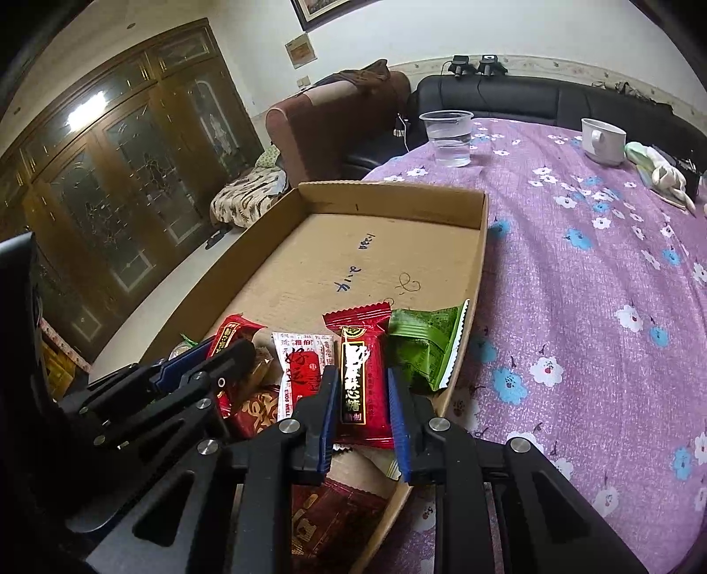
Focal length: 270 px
How far does the surface at column 394, row 182 lie from the point of view of this shot, in centimeters? Round it.
around 24 cm

Tell me how far into the scene the surface at column 162, row 258 sits, measured from the camera. In centimeters, please. Round it.
around 228 cm

whats closer to the camera the surface at column 463, row 260 or the surface at column 320, row 262
the surface at column 463, row 260

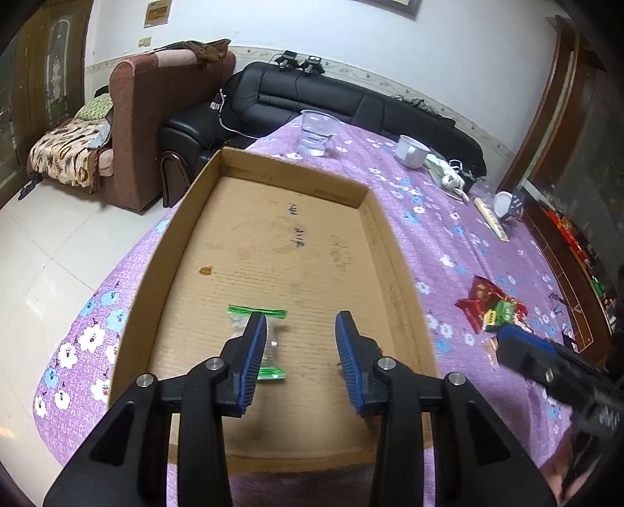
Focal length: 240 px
How far does the surface at column 462, row 154 lie from the point of view of this shot, in centimeters? Round it.
around 129 cm

Tell me how far into the scene the surface at column 337, row 251 sits, measured from the camera. In centimeters, please. Round it.
around 25 cm

whats closer to the camera the surface at column 372, row 68 or the surface at column 196, row 286
the surface at column 196, row 286

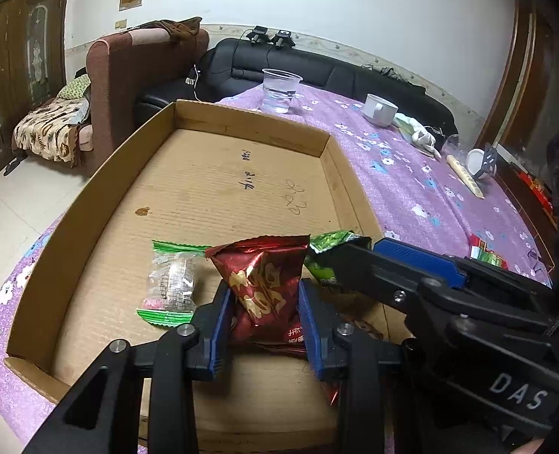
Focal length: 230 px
How far does the surface at column 128, row 227 lie from the point of view of this shot, in centimeters? Round it.
around 15 cm

Tell me how far into the scene the surface at column 113, row 183 sits, measured from the camera. In centimeters, please. Round it.
around 15 cm

whats closer to the camera the surface at column 199, row 39 or the surface at column 195, row 168
the surface at column 195, row 168

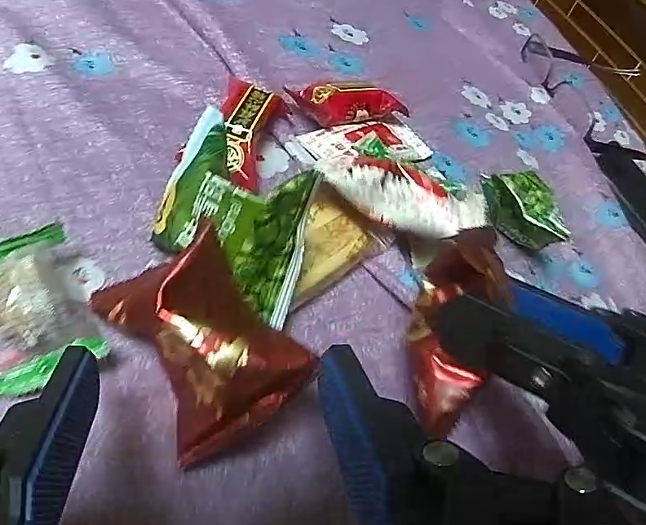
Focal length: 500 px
How far does the surface at column 254, row 448 lie from the point of view of this shot, in centimeters? Round it.
around 15 cm

Tell me how far into the scene the surface at column 484, row 71 sits, measured from the camera. In centimeters, please. Round it.
around 36 cm

whats closer to the camera the surface at column 571, row 249 or the surface at column 171, row 293
the surface at column 171, row 293

